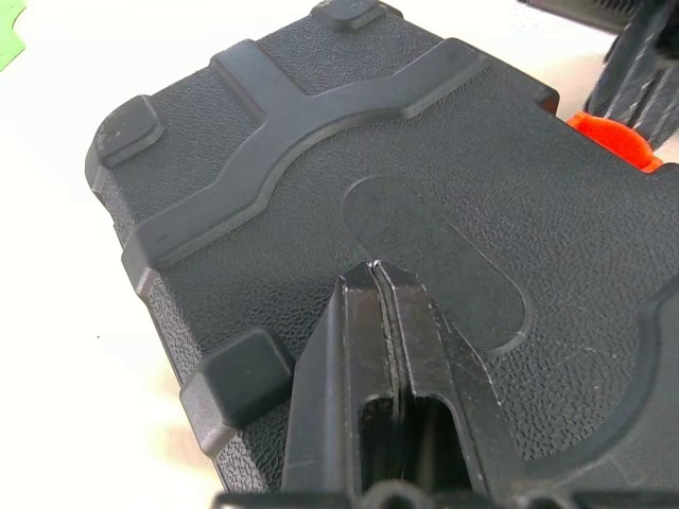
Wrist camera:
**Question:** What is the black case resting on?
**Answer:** A white surface

**Question:** Quick check: how far is the orange latch at (613, 140) from the black tool case at (318, 160) in cm? Tell me briefly.
**Answer:** approx 8.7 cm

**Question:** Tell me how far it is between the spot at pixel (471, 295) and the spot at pixel (608, 366). Answer in cm. Tell me briefly.
**Answer:** Roughly 3.2 cm.

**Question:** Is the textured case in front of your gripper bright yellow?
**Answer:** No, the textured case is black.

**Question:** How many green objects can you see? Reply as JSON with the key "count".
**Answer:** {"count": 1}

